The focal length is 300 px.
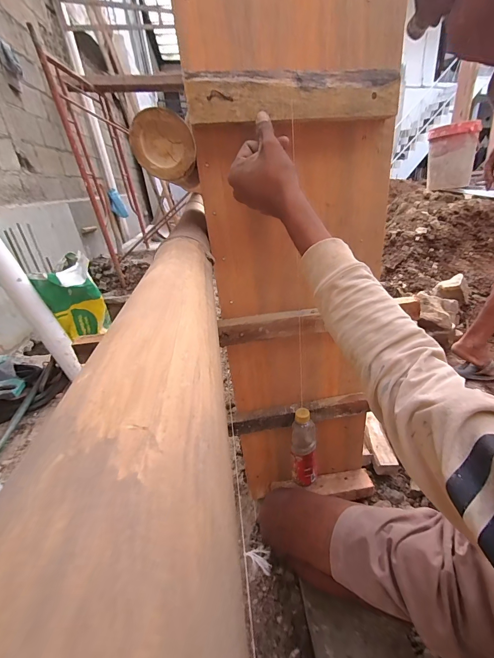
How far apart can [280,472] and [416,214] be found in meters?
1.88

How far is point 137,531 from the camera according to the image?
61 millimetres

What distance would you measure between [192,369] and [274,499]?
0.61 metres

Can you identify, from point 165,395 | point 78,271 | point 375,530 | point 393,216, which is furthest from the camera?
point 393,216

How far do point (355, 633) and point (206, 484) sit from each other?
684 mm

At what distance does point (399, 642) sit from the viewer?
1.566 feet

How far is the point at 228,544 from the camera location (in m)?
0.07

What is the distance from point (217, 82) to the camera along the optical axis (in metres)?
0.39

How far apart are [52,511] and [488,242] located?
2.18 metres

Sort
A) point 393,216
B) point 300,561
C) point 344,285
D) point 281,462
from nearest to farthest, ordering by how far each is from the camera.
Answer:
point 344,285 < point 300,561 < point 281,462 < point 393,216

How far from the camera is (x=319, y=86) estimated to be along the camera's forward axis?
0.39 metres

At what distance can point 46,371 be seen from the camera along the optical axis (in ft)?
4.75

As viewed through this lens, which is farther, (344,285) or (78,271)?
(78,271)

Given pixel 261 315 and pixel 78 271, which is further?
pixel 78 271

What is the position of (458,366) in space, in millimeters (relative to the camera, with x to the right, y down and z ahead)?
(880, 158, 1144)

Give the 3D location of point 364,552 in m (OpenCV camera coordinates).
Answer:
(0.182, 0.341, 0.425)

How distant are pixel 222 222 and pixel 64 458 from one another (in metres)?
0.45

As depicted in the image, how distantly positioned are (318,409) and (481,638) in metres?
0.39

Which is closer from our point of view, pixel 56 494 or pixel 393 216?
pixel 56 494

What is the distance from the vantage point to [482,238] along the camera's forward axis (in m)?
1.63

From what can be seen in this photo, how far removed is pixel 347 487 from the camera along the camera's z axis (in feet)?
2.33

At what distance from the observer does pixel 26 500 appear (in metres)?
0.07

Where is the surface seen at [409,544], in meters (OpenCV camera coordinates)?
(0.238, 0.315, 0.399)
